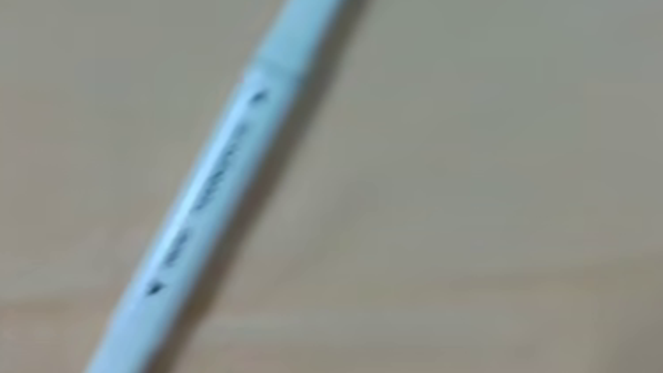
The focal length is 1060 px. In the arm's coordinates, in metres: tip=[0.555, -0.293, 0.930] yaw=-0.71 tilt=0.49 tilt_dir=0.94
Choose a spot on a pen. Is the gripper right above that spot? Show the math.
Pen: at (216, 198)
Where the gripper would land: (395, 226)
Error right in the picture ≈ -0.050 m
Error up in the picture ≈ 0.009 m
Picture right, in the arm's axes = (cos(yaw), sin(yaw)) = (cos(-0.71), sin(-0.71)) = (0.758, -0.652)
Picture up, in the arm's axes = (-sin(yaw), cos(yaw)) = (0.652, 0.758)
Move = error right · picture right + error up · picture up = -0.050 · (0.758, -0.652) + 0.009 · (0.652, 0.758) = (-0.032, 0.039) m
Target = tip + move = (0.555, -0.293) + (-0.032, 0.039) = (0.523, -0.254) m
Distance to move = √((-0.032)² + 0.039²) = 0.050 m
Lined up (within 0.02 m)? 0.050 ≥ 0.02, so no
